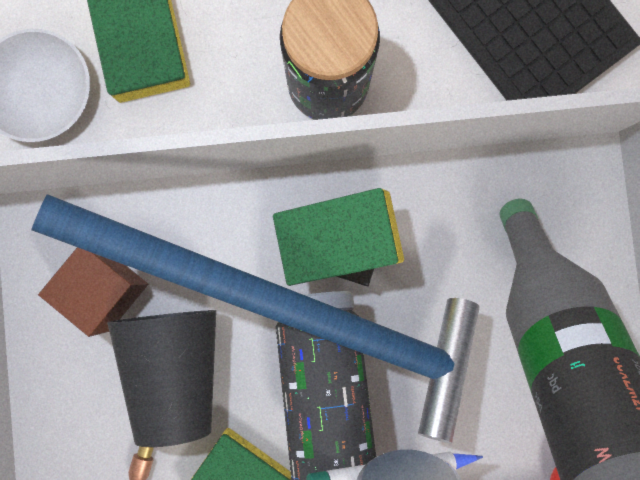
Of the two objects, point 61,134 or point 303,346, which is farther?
point 61,134

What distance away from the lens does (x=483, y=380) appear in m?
0.587

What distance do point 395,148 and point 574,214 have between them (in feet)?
0.585

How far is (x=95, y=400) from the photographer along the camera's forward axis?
23.10 inches

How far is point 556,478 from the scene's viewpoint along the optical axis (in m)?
0.548

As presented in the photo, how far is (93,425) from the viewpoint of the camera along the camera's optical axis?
585 millimetres

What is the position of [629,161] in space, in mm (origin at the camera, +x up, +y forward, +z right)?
(71, 585, 279)

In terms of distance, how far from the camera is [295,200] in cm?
59.7

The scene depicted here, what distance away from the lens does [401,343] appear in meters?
0.486

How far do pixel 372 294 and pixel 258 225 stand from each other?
12.2 centimetres

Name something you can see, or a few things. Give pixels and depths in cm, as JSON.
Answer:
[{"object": "hammer", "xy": [283, 305], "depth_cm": 45.1}, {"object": "cup", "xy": [167, 375], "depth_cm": 50.6}]

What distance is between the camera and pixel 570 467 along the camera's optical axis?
387 mm

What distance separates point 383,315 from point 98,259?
9.95 inches

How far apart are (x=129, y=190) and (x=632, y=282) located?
46.8cm

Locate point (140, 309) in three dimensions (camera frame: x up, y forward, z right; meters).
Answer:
(-0.063, 0.591, -0.164)

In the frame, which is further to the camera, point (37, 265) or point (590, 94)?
point (37, 265)

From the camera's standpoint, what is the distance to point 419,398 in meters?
0.586
